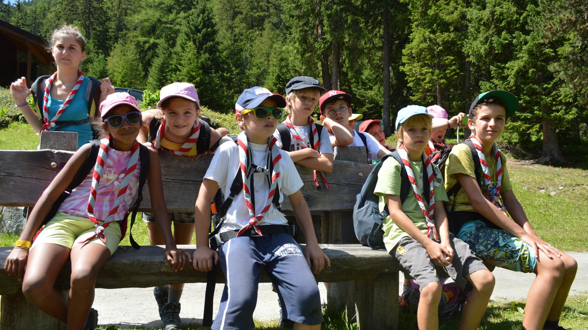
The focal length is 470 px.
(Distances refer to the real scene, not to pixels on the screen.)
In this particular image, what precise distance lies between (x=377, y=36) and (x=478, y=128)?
3300cm

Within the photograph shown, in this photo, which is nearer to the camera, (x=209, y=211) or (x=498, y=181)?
(x=209, y=211)

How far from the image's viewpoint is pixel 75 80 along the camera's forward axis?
3994 millimetres

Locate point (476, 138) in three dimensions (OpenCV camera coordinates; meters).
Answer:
(1.54, -0.22, 3.96)

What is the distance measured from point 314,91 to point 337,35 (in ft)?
85.2

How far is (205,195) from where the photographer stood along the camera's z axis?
10.3 ft

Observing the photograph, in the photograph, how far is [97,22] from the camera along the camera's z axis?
73625 millimetres

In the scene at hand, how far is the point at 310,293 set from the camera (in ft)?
9.25

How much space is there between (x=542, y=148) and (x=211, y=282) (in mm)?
21068

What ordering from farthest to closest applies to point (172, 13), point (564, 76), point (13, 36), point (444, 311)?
1. point (172, 13)
2. point (13, 36)
3. point (564, 76)
4. point (444, 311)

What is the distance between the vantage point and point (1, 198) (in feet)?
10.8

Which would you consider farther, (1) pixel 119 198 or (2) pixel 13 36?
(2) pixel 13 36

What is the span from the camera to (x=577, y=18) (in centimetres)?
1467

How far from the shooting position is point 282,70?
43.1 meters

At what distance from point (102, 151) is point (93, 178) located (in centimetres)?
19

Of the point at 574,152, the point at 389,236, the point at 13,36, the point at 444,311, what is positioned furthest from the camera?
the point at 13,36

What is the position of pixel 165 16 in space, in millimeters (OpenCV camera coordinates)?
(-18305, -21221, 66938)

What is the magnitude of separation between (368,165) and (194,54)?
40.2 m

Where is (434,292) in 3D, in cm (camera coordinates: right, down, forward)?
(92, 83, 305)

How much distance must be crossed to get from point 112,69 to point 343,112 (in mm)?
59514

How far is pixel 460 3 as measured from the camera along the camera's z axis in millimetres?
26141

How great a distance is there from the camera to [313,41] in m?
30.3

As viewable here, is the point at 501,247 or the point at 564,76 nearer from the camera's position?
the point at 501,247
